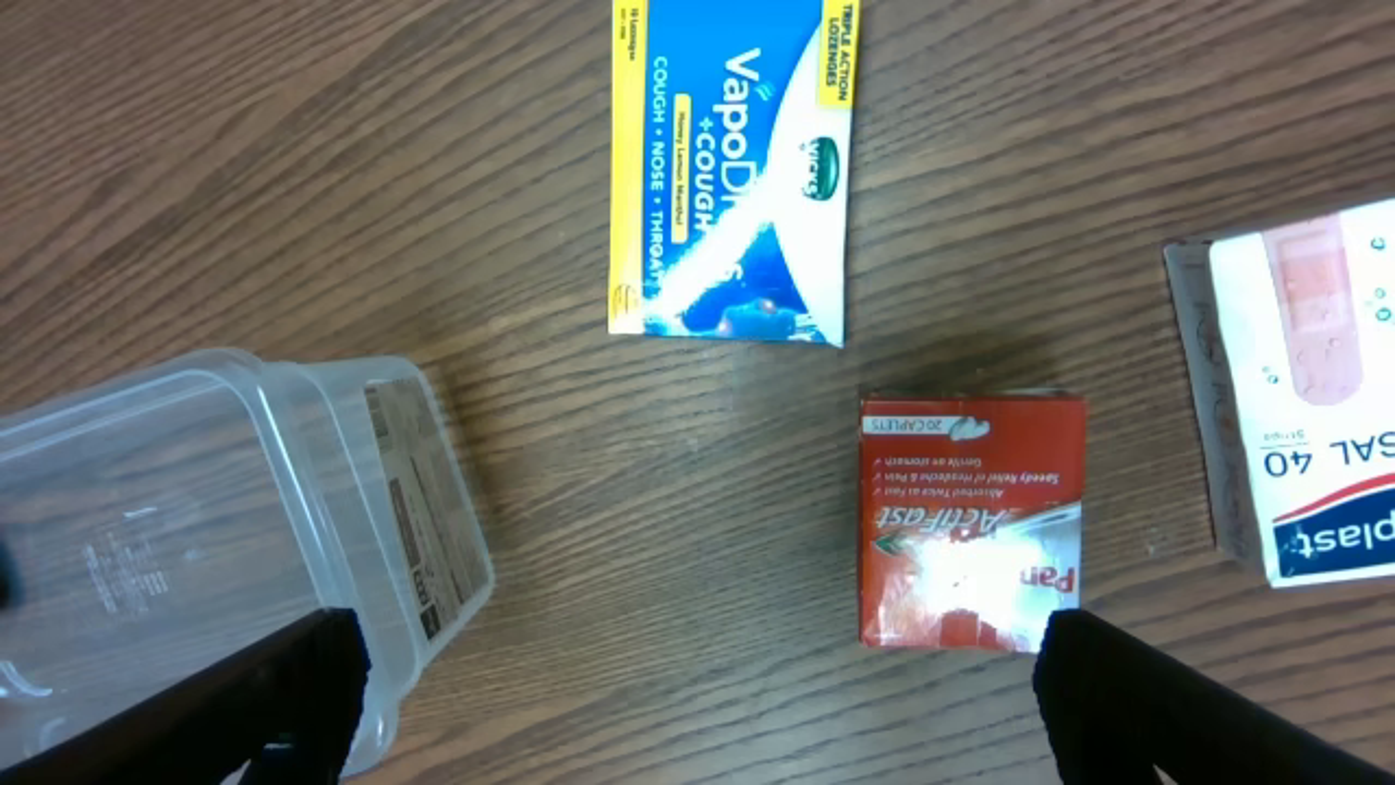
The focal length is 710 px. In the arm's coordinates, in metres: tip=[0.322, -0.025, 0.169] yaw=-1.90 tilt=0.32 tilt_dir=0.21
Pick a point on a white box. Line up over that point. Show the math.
White box: pixel (1280, 291)
Going straight down, the gripper lands at: (773, 409)
Error right in the image ≈ 0.147 m
Error up in the image ≈ 0.046 m
Image right, in the arm's axes = (cos(yaw), sin(yaw)) = (cos(-1.90), sin(-1.90)) = (-0.323, -0.946)
Image up, in the arm's axes = (-sin(yaw), cos(yaw)) = (0.946, -0.323)
Move = error right · image right + error up · image up = 0.147 · (-0.323, -0.946) + 0.046 · (0.946, -0.323) = (-0.004, -0.154) m
Target = tip + move = (0.322, -0.025) + (-0.004, -0.154) = (0.318, -0.179) m
Distance to move = √((-0.004)² + (-0.154)²) = 0.154 m
Lined up to begin with (within 0.02 m)? 0.154 ≥ 0.02, so no
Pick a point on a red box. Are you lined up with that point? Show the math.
Red box: pixel (971, 459)
Going straight down, the gripper lands at: (773, 409)
Error right in the image ≈ 0.066 m
Error up in the image ≈ -0.008 m
Image right, in the arm's axes = (cos(yaw), sin(yaw)) = (cos(-1.90), sin(-1.90)) = (-0.323, -0.946)
Image up, in the arm's axes = (-sin(yaw), cos(yaw)) = (0.946, -0.323)
Move = error right · image right + error up · image up = 0.066 · (-0.323, -0.946) + (-0.008) · (0.946, -0.323) = (-0.029, -0.060) m
Target = tip + move = (0.322, -0.025) + (-0.029, -0.060) = (0.293, -0.085) m
Distance to move = √((-0.029)² + (-0.060)²) = 0.067 m
Lined up (within 0.02 m)? 0.067 ≥ 0.02, so no
